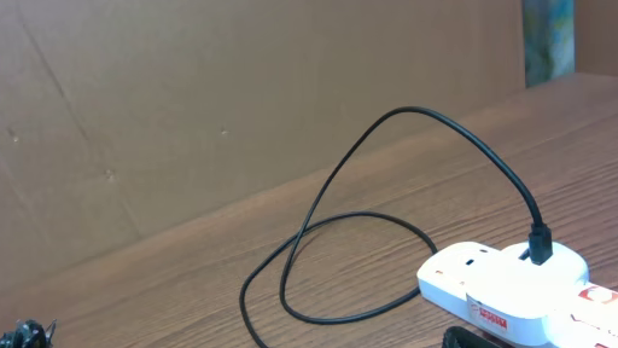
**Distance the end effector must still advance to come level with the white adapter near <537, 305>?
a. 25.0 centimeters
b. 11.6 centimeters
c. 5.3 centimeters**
b

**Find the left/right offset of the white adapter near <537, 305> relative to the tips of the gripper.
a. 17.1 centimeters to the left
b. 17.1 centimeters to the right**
b

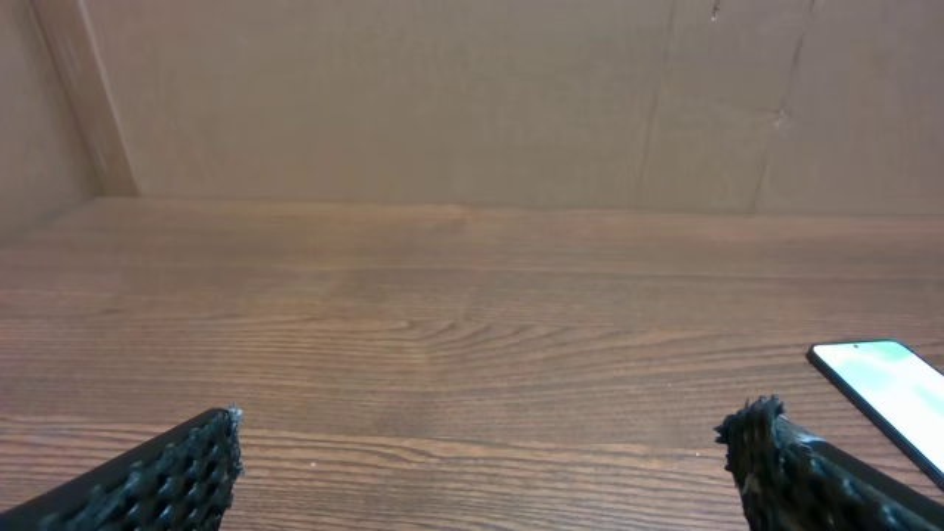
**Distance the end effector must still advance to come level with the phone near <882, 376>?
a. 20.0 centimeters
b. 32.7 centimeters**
a

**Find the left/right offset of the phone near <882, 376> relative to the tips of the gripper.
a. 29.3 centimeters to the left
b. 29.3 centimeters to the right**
b

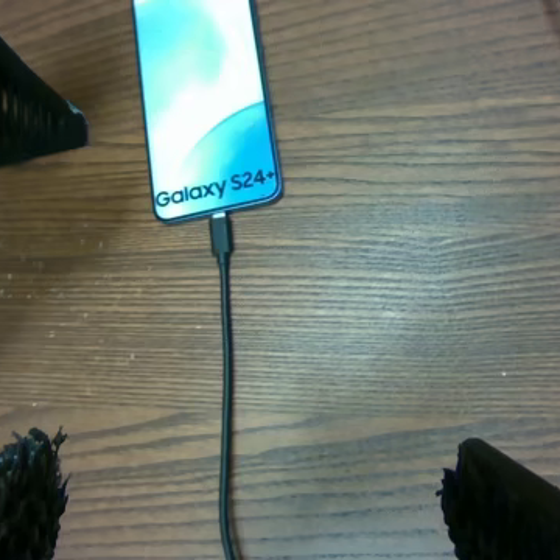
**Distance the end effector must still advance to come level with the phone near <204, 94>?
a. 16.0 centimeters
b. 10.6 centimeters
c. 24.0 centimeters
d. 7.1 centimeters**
c

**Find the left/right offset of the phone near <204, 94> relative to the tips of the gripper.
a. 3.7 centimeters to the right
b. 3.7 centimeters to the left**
b

